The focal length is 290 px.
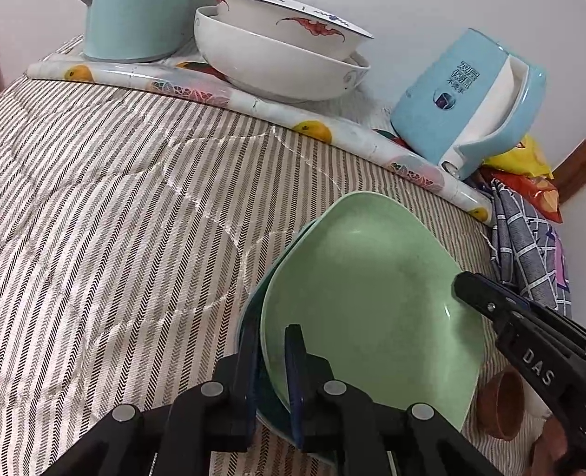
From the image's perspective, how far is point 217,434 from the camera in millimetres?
59

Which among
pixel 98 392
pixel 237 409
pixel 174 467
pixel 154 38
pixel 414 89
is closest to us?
pixel 174 467

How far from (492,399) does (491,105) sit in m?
0.296

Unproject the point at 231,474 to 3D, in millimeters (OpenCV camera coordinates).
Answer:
(-29, 120, 106)

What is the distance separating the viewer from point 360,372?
0.466ft

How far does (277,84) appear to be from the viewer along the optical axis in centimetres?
22.6

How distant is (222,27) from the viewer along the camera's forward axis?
0.184 meters

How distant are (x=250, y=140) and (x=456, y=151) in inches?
9.56

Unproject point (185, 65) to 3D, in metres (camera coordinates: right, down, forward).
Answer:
(-0.118, -0.201, 0.268)

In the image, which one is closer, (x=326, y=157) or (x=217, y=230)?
(x=217, y=230)

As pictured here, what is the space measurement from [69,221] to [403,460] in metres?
0.204

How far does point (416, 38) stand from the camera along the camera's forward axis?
12.67 inches

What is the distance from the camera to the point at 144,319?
0.133 meters

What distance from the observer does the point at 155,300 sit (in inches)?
5.53

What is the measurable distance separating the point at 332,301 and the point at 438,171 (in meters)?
0.225

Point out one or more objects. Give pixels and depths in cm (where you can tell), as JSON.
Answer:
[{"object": "darker teal plate", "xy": [271, 417]}, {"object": "small brown cup", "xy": [503, 403]}, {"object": "green plate", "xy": [368, 310], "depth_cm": 16.4}]

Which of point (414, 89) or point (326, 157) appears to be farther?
point (414, 89)

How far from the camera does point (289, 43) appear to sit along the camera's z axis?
20.5 cm
